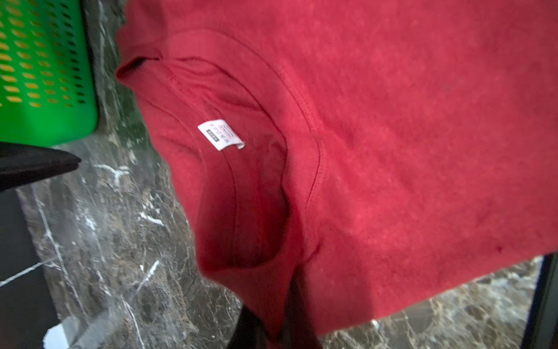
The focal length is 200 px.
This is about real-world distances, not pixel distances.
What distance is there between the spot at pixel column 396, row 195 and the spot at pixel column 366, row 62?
About 6.9 centimeters
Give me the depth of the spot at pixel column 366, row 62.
About 10.3 centimeters
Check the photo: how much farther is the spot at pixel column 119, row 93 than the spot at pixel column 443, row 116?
About 11.5 centimeters
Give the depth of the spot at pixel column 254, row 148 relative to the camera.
About 13.8 centimeters
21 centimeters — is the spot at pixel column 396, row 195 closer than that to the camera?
Yes
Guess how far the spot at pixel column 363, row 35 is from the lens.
About 10.0 centimeters
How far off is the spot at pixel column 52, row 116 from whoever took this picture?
About 19.1 centimeters
